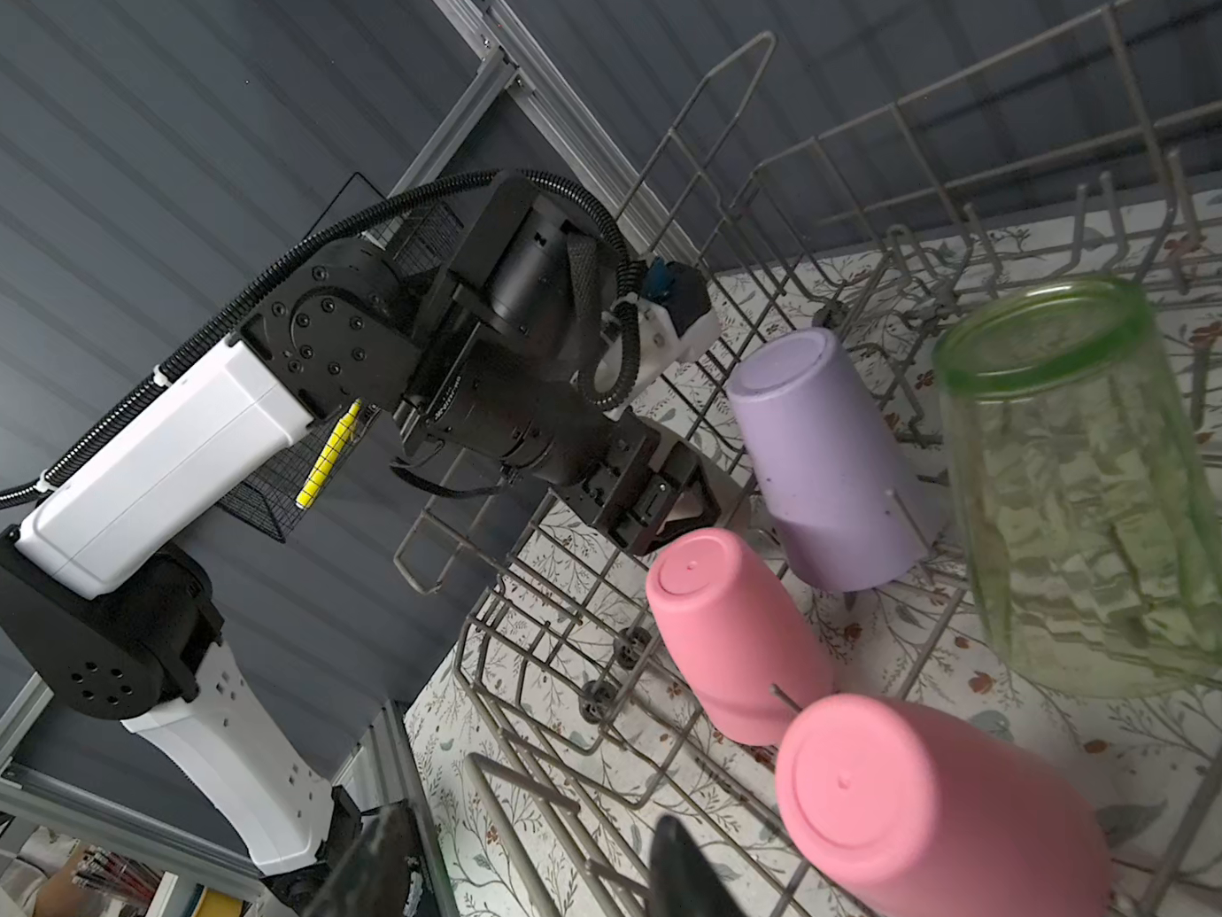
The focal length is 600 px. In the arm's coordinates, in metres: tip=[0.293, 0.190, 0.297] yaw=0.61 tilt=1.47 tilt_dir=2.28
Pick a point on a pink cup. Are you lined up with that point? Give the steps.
Pink cup: at (947, 827)
Where the gripper would land if lowered straight down: below the image
Gap right in the image ≈ 0.034 m
Gap up in the image ≈ 0.050 m
Image right, in the arm's axes = (cos(yaw), sin(yaw)) = (cos(0.61), sin(0.61)) = (0.820, 0.573)
Image up, in the arm's axes = (-sin(yaw), cos(yaw)) = (-0.573, 0.820)
Move = gap right × image right + gap up × image up = 0.034 × (0.820, 0.573) + 0.050 × (-0.573, 0.820) = (-0.001, 0.060) m
Goal = tip + move = (0.293, 0.190) + (-0.001, 0.060) = (0.292, 0.250) m
Length of the move = √((-0.001)² + 0.060²) = 0.060 m
Lined up (within 0.02 m)? 0.060 ≥ 0.02, so no
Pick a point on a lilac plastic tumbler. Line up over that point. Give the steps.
Lilac plastic tumbler: at (835, 480)
Where the gripper would land if lowered straight down: below the image
Gap right in the image ≈ 0.064 m
Gap up in the image ≈ 0.217 m
Image right, in the arm's axes = (cos(yaw), sin(yaw)) = (cos(0.61), sin(0.61)) = (0.820, 0.573)
Image up, in the arm's axes = (-sin(yaw), cos(yaw)) = (-0.573, 0.820)
Move = gap right × image right + gap up × image up = 0.064 × (0.820, 0.573) + 0.217 × (-0.573, 0.820) = (-0.072, 0.215) m
Goal = tip + move = (0.293, 0.190) + (-0.072, 0.215) = (0.221, 0.405) m
Length of the move = √((-0.072)² + 0.215²) = 0.227 m
Lined up already (within 0.02 m)? 0.227 ≥ 0.02, so no
